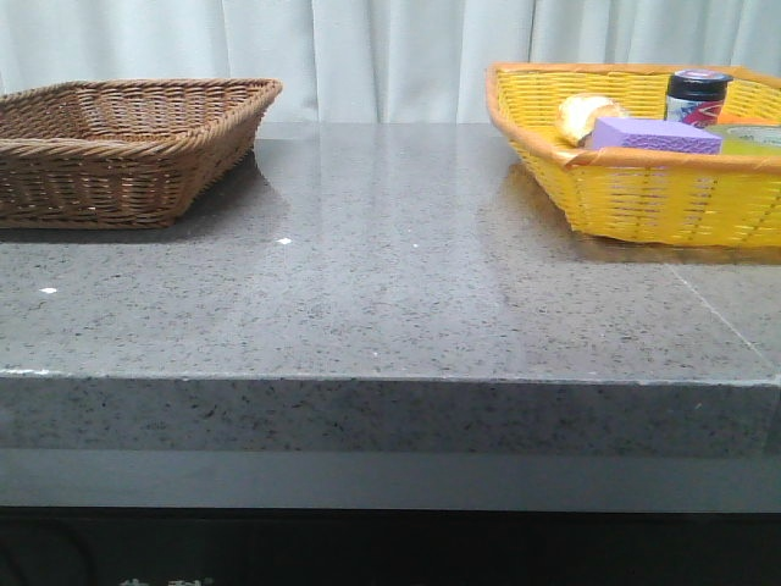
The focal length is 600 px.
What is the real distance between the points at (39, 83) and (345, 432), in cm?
81.3
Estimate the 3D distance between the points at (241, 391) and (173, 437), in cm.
4.1
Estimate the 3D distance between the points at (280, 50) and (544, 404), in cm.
69.3
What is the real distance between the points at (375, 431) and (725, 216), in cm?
24.4
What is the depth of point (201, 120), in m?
0.668
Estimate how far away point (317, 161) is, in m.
0.861
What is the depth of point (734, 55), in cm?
81.8
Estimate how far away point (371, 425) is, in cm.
25.9
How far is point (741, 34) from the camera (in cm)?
78.5
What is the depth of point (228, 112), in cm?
66.6
